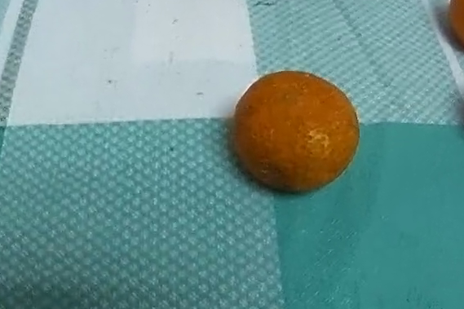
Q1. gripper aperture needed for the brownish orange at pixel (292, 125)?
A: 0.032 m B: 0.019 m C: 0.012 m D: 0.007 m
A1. A

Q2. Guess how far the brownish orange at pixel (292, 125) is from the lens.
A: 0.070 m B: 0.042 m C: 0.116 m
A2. C

